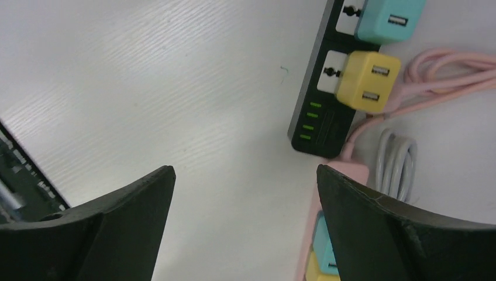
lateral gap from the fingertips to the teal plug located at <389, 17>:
Right by 3.7 inches.
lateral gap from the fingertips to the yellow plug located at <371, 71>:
Right by 3.4 inches.
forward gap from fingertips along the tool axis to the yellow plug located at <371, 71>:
2.6 inches.
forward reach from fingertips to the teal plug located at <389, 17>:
3.2 inches.
